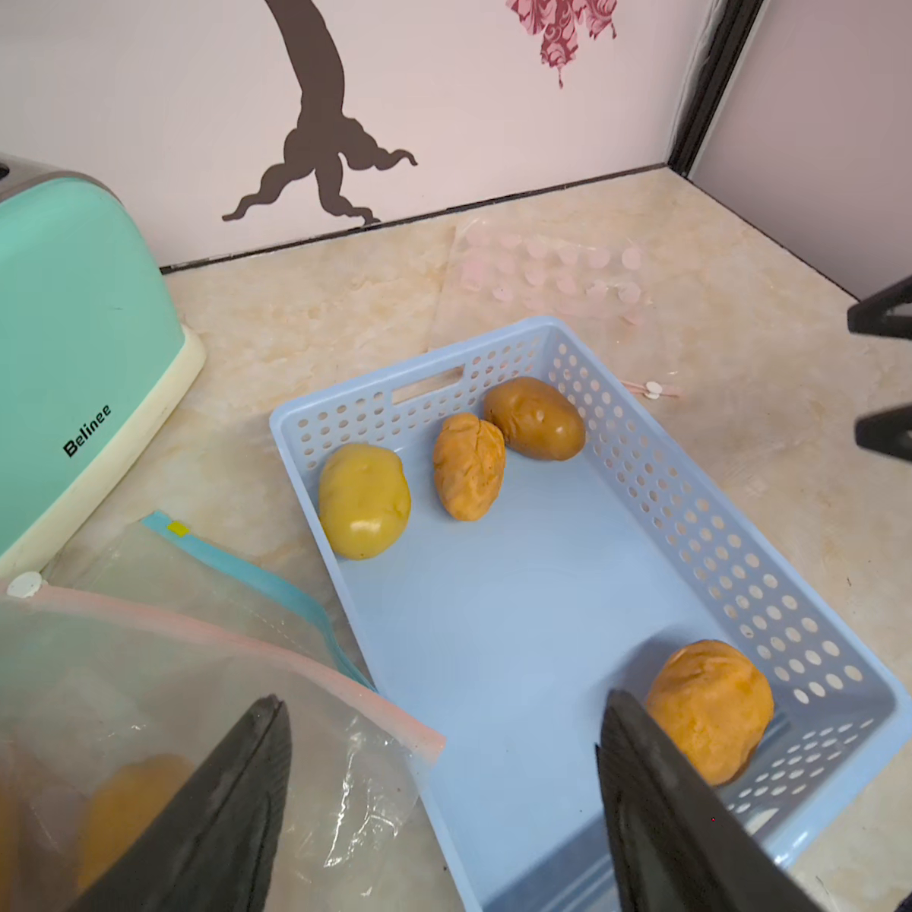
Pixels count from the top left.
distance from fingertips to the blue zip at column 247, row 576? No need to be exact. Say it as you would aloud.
Thirty centimetres.

